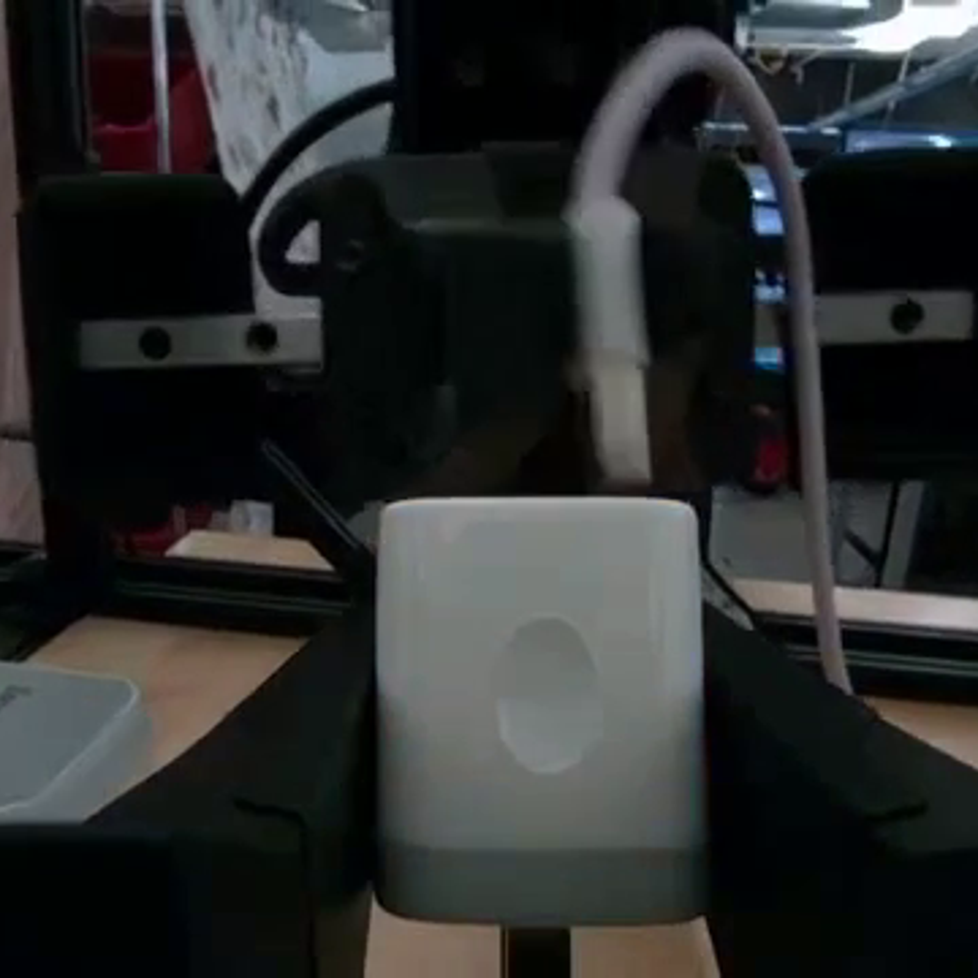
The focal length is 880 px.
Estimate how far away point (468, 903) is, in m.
0.080
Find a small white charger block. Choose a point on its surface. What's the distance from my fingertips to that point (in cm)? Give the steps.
Where the fingertips would meet: at (523, 637), depth ≈ 10.9 cm
Small white charger block: at (541, 748), depth ≈ 8.1 cm
Ahead = object depth - fingertip depth = 8.1 - 10.9 = -2.8 cm
Right of the fingertips ≈ -0.1 cm
Down from the fingertips ≈ 0.6 cm
Straight-line distance = √(ahead² + right² + down²) = √((-2.8)² + (-0.1)² + 0.6²) = 2.9 cm
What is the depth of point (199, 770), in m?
0.063
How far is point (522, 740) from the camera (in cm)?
8.1
